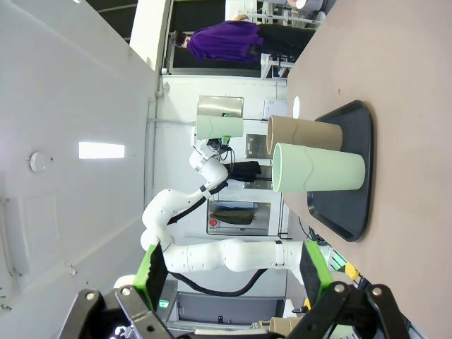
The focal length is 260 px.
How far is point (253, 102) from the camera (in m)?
4.39
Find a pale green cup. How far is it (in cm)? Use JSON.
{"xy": [304, 169], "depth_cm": 40.1}
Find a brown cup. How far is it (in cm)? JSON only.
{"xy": [284, 130], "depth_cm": 50.1}
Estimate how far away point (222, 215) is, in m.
3.96
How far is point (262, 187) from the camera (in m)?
4.21
